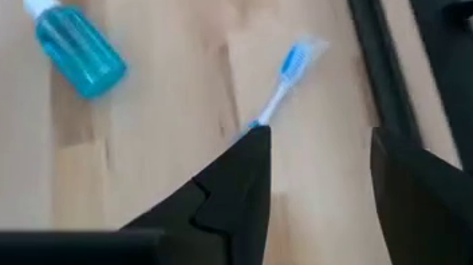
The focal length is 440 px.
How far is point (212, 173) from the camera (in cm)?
7.8
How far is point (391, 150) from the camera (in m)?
0.089
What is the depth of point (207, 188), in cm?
7.1
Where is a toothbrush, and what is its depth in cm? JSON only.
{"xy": [308, 48], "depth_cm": 32.0}
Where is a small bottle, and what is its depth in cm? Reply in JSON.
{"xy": [87, 60], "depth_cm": 30.2}
